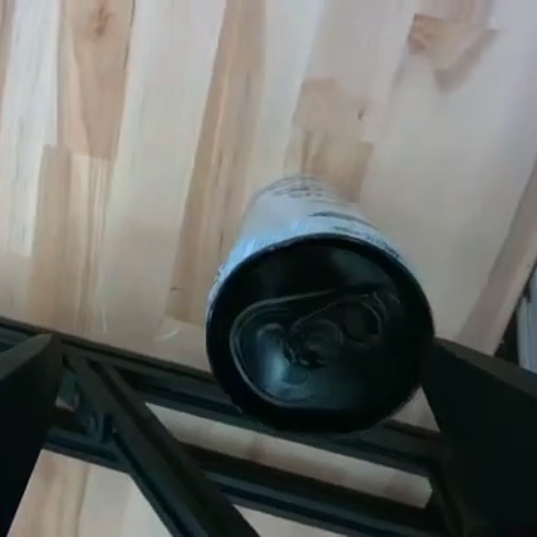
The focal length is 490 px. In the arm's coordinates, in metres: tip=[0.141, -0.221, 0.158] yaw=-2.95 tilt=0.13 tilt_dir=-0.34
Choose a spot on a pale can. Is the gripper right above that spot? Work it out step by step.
Pale can: pixel (321, 336)
Going straight down, the gripper lands at: (244, 339)
Offset right in the picture ≈ 0.019 m
Offset up in the picture ≈ 0.001 m
Picture right, in the arm's axes = (cos(yaw), sin(yaw)) = (cos(-2.95), sin(-2.95)) = (-0.982, -0.190)
Picture up, in the arm's axes = (-sin(yaw), cos(yaw)) = (0.190, -0.982)
Move = offset right · picture right + offset up · picture up = 0.019 · (-0.982, -0.190) + 0.001 · (0.190, -0.982) = (-0.018, -0.005) m
New position = tip + move = (0.141, -0.221) + (-0.018, -0.005) = (0.123, -0.226) m
Length of the move = √((-0.018)² + (-0.005)²) = 0.019 m
Lined up (within 0.02 m)? 0.019 < 0.02, so yes
